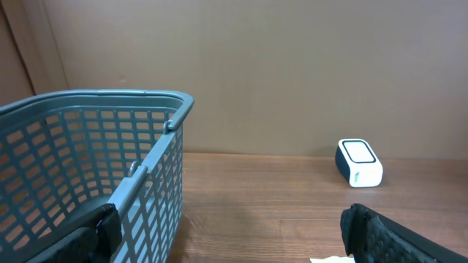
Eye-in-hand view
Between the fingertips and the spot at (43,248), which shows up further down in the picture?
The spot at (43,248).
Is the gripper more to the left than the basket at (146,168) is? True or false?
False.
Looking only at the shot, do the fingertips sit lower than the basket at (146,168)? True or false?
True.
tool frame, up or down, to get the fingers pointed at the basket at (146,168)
down
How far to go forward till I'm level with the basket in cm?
11.2
